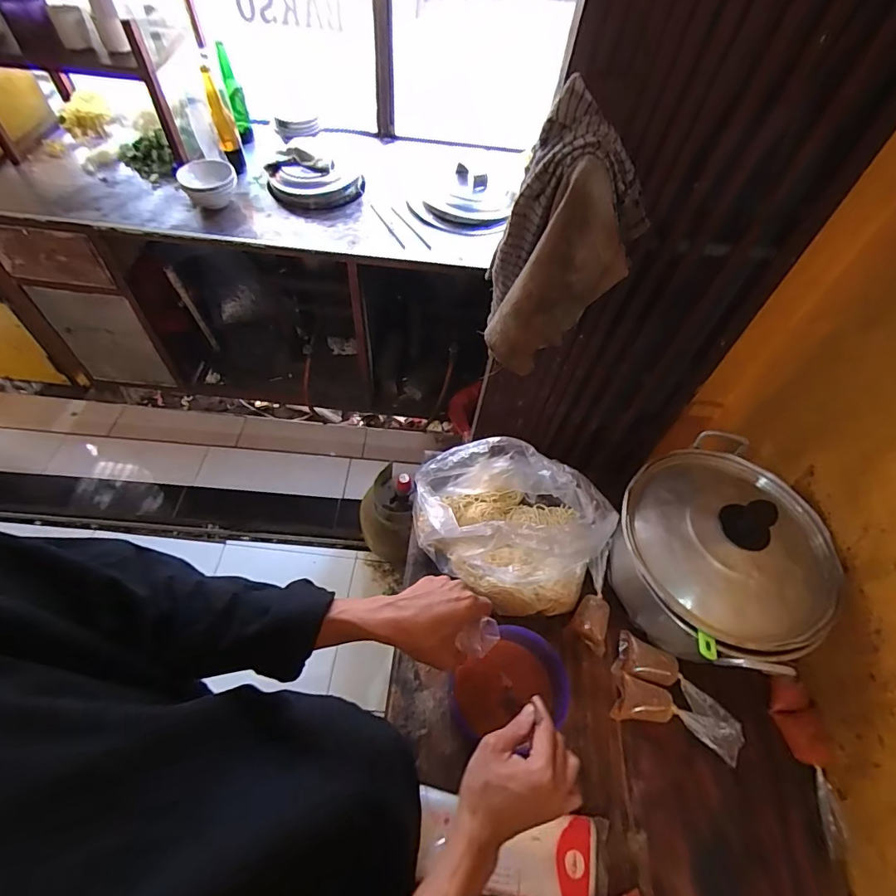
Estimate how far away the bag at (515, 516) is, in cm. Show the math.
Opposite edges: (413, 526), (616, 526)
True size ≈ 28.0 cm
Size in the image = 616 − 413 = 203 px
Focal length ≈ 490 px
Depth = focal length × true size ÷ size in the image = 490 × 28.0 ÷ 203 = 67.6 cm
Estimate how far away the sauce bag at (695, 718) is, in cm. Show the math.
Opposite edges: (618, 685), (744, 737)
True size ≈ 16.5 cm
Size in the image = √((744 − 618)² + (737 − 685)²) = 136 px
Depth = focal length × true size ÷ size in the image = 490 × 16.5 ÷ 136 = 59.4 cm
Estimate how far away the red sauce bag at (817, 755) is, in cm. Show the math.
Opposite edges: (771, 677), (846, 857)
True size ≈ 22.8 cm
Size in the image = √((846 − 771)² + (857 − 677)²) = 195 px
Depth = focal length × true size ÷ size in the image = 490 × 22.8 ÷ 195 = 57.3 cm
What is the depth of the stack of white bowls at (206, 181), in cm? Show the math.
Opposite edges: (175, 178), (237, 178)
True size ≈ 18.4 cm
Size in the image = 237 − 175 = 62 px
Depth = focal length × true size ÷ size in the image = 490 × 18.4 ÷ 62 = 145.4 cm
